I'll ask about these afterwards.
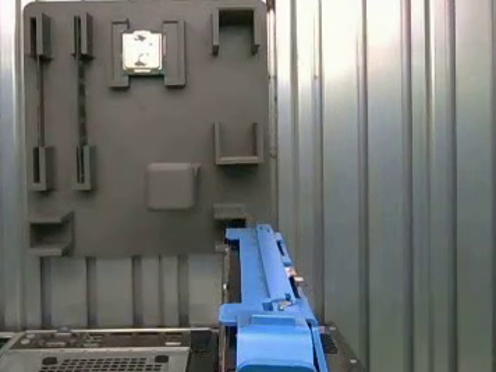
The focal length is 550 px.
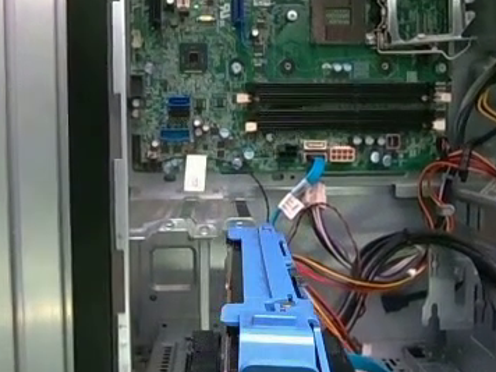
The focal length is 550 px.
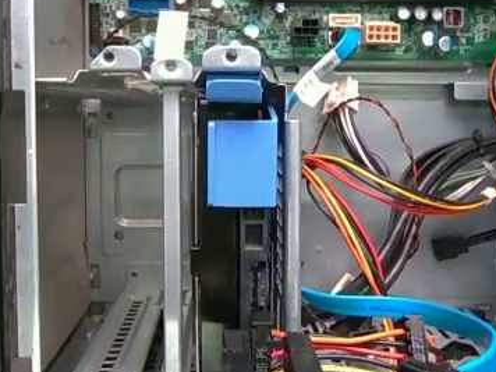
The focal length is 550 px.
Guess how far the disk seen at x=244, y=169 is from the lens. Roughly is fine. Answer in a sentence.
Relative to the camera, the disk seen at x=244, y=169 sits at a depth of 7 inches.
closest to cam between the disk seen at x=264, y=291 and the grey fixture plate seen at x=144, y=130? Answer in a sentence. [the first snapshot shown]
Of the disk seen at x=264, y=291 and the grey fixture plate seen at x=144, y=130, the one in front from the camera's view is the disk.
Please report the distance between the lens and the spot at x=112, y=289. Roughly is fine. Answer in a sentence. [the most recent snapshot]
The distance from the camera to the spot at x=112, y=289 is 13 inches.
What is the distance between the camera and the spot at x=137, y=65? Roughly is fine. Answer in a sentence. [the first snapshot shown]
The distance from the camera to the spot at x=137, y=65 is 18 inches.
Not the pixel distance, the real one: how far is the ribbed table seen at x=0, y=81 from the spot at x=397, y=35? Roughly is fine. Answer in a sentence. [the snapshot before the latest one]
The direct distance between the ribbed table seen at x=0, y=81 and the spot at x=397, y=35 works out to 12 inches.
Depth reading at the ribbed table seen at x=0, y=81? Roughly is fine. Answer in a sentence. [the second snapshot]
From where the picture was taken, the ribbed table seen at x=0, y=81 is about 17 inches away.
